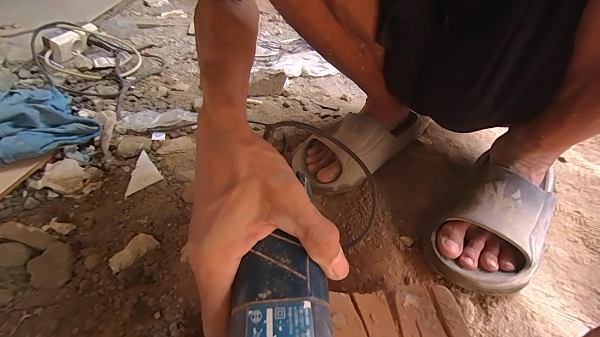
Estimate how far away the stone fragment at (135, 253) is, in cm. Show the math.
Opposite edges: (110, 267), (153, 236)
Real size ≈ 6.7 cm
Size in the image = √((153 − 110)² + (267 − 236)²) = 53 px
Focal length ≈ 270 px
Distance = focal length × real size ÷ size in the image = 270 × 6.7 ÷ 53 = 34.1 cm
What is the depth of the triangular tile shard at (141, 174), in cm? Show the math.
Opposite edges: (124, 196), (163, 177)
Real size ≈ 7.2 cm
Size in the image = √((163 − 124)² + (196 − 177)²) = 43 px
Distance = focal length × real size ÷ size in the image = 270 × 7.2 ÷ 43 = 45.2 cm
